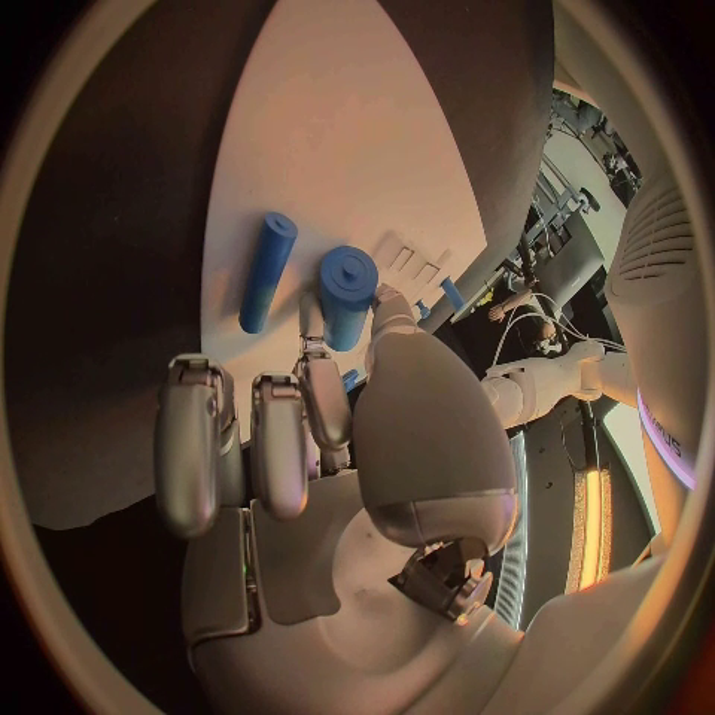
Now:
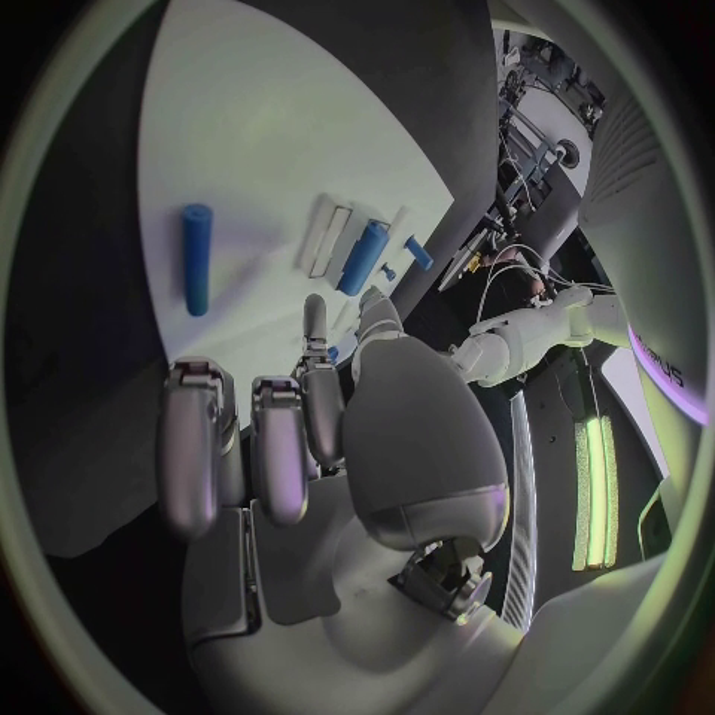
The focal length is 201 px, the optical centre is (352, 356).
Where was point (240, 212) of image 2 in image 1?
[315, 232]
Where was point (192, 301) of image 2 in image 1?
[249, 317]
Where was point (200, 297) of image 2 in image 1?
[259, 314]
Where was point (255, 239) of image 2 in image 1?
[321, 262]
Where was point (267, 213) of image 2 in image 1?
[338, 239]
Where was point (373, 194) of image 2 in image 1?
[428, 236]
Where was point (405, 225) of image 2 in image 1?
[446, 267]
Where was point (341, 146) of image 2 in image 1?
[417, 188]
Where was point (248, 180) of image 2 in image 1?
[330, 202]
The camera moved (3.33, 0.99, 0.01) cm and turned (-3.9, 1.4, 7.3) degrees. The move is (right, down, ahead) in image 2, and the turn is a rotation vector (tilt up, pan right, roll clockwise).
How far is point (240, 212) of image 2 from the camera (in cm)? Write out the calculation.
Match in image 1: (315, 232)
Lens distortion: too large to triangulate
Estimated depth: about 8.9 cm
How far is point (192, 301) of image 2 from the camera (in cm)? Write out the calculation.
Match in image 1: (249, 317)
Lens distortion: too large to triangulate
Estimated depth: about 8.6 cm
